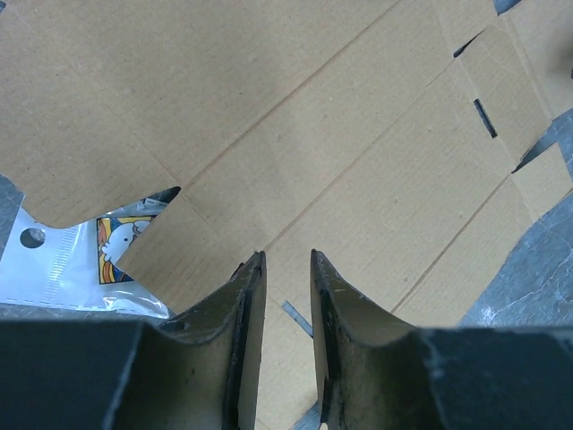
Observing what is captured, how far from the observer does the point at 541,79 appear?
0.250m

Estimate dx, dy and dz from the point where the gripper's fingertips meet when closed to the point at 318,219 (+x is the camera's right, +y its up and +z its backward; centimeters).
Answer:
(1.6, 1.7, -3.9)

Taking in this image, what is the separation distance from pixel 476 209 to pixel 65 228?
0.779 ft

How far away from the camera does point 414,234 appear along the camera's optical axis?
0.216 meters

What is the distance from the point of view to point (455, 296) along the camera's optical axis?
0.236 metres

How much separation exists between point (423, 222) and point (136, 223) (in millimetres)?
164

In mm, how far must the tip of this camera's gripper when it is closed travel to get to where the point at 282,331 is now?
56

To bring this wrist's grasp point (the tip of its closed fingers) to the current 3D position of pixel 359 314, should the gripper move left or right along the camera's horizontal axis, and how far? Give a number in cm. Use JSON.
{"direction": "right", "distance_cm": 1.8}

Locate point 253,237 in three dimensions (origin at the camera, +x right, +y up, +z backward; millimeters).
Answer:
(-19, -11, -175)

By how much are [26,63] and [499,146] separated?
0.267m

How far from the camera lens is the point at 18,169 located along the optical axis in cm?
13.5

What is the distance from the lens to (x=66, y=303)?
0.138 metres

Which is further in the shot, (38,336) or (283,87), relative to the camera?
(283,87)

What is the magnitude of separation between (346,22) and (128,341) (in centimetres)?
19.4

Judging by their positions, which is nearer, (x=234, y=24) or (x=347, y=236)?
(x=234, y=24)

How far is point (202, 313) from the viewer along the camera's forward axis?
8.4cm

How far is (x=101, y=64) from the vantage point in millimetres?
143

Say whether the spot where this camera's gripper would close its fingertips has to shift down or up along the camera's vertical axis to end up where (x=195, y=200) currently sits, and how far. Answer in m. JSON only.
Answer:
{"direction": "up", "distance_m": 0.027}

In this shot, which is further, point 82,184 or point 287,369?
point 287,369

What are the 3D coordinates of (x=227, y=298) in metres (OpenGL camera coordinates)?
(-0.017, -0.022, -0.095)

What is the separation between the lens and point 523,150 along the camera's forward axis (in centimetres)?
25.0

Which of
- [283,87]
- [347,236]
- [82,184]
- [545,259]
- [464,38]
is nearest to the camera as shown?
[82,184]

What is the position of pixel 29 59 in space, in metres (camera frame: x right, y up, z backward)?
(-0.101, 0.060, -0.133)

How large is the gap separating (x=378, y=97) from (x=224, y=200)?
10.4 cm

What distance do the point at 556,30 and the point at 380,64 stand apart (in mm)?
160

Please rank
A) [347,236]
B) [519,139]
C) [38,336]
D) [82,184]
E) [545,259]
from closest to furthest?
[38,336]
[82,184]
[347,236]
[519,139]
[545,259]

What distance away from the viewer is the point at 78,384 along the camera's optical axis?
0.031 metres
